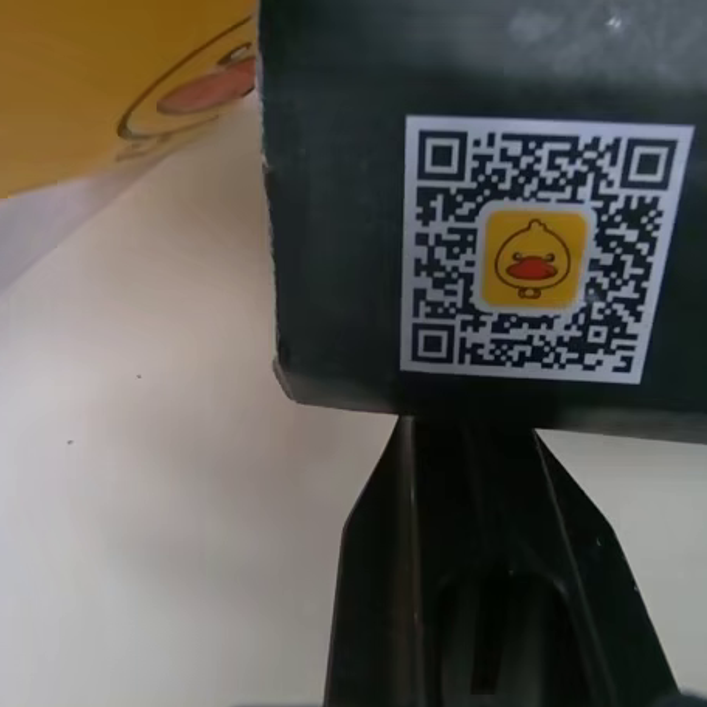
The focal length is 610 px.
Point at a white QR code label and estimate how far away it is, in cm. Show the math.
Position in the image: (540, 220)
Endpoints: (403, 244), (665, 254)
Apparent size = sqrt((665 - 403)^2 + (254 - 244)^2) = 262 px
Real size: about 2.4 cm
Distance from the camera = focal length * real size / apparent size = 610 * 2.4 / 262 = 5.6 cm
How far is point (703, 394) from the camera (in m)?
0.061
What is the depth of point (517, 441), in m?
0.075
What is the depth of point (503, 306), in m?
0.058
